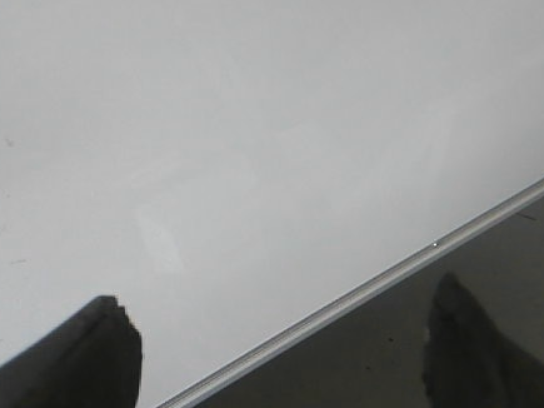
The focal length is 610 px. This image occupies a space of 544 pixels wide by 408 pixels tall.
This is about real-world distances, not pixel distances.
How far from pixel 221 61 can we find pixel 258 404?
889mm

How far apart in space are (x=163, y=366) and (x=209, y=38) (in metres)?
0.224

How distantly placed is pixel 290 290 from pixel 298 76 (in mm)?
159

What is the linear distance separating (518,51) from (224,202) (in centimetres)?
23.5

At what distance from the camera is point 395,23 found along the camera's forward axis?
38.0cm

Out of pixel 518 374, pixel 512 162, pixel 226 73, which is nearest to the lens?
pixel 518 374

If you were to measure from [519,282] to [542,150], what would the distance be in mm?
775

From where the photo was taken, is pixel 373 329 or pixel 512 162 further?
pixel 373 329

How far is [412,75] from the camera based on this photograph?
15.88 inches

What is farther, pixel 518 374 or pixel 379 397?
pixel 379 397

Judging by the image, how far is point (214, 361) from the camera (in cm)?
44.4

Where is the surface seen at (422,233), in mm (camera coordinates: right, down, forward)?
(117, 23, 476)

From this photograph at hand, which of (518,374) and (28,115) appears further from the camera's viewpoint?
(28,115)

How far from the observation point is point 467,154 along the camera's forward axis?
45.7 cm

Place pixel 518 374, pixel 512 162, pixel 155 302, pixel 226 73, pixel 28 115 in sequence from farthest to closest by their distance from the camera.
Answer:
pixel 512 162
pixel 155 302
pixel 226 73
pixel 28 115
pixel 518 374

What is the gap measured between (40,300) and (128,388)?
10.60 inches

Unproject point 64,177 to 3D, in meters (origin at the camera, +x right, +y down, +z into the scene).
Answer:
(-0.112, -0.015, 0.335)

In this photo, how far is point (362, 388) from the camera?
1119 millimetres

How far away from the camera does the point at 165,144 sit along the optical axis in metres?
0.352

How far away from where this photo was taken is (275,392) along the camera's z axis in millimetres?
1123

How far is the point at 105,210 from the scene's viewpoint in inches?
13.93

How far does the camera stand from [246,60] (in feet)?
1.148

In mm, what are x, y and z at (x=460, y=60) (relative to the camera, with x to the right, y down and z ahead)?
(128, -97, 415)
